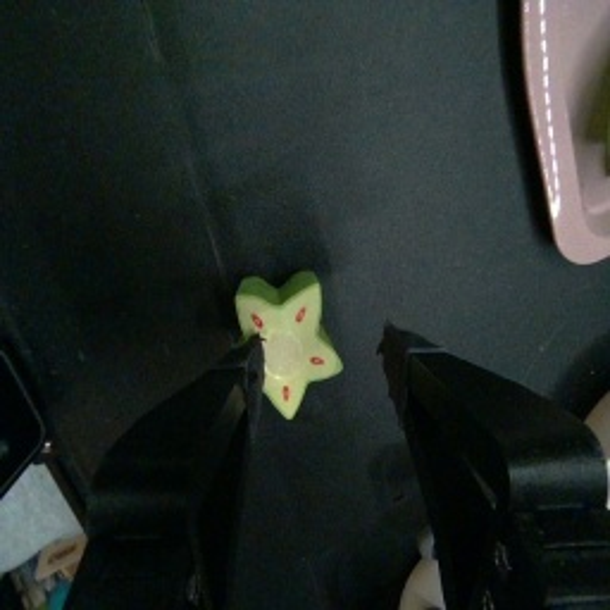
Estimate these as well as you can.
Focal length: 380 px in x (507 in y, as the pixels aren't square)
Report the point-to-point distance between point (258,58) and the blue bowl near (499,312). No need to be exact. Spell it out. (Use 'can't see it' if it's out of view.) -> can't see it
